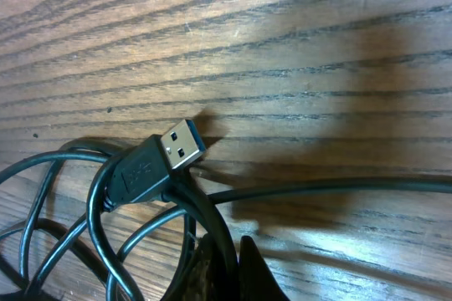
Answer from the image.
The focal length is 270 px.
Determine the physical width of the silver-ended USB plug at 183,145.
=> ~0.5 inches.
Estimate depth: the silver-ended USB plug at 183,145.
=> ~3.4 inches.
